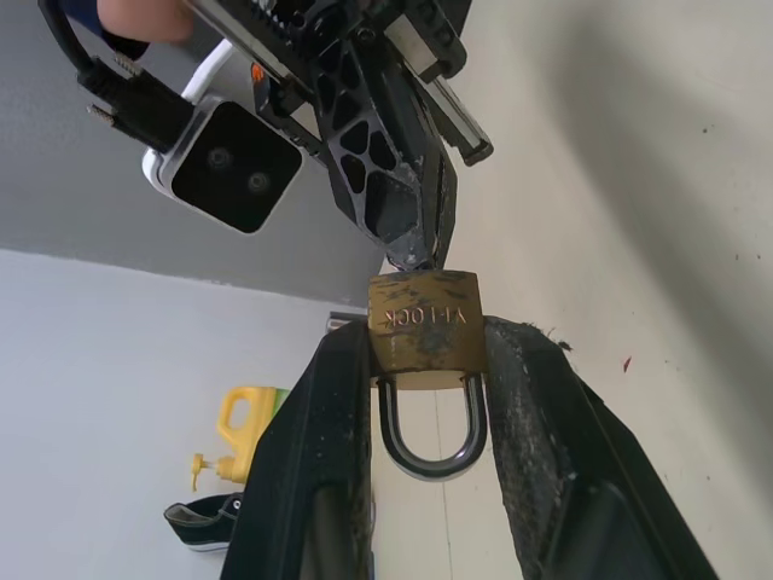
The real-world width of the padlock at 425,313 is close to 2.1 cm.
Lengthwise, the padlock at 425,313 comes in at around 4.3 cm.
